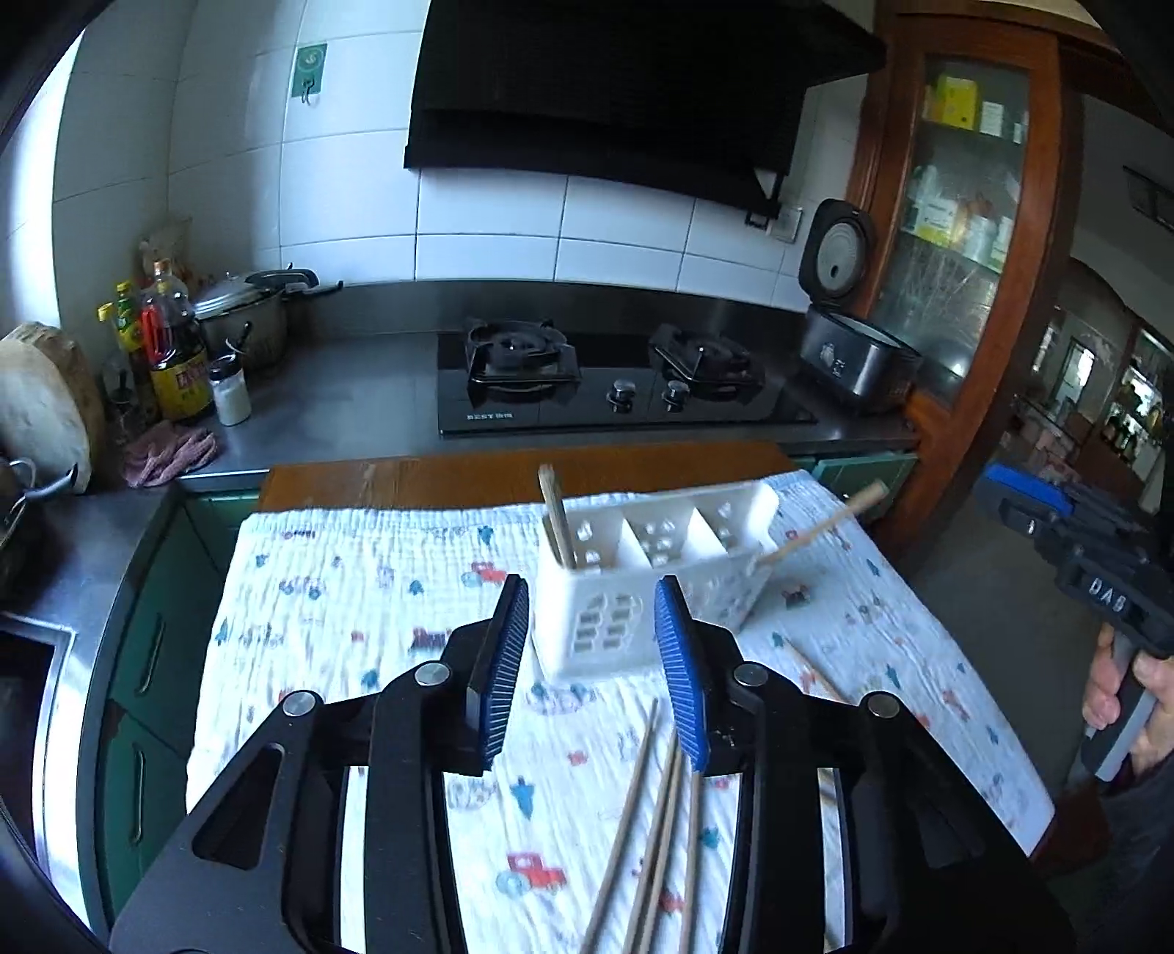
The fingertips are 0.240 meters off the table.
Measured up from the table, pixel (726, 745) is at 0.276 meters.
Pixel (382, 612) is 0.000 meters above the table.
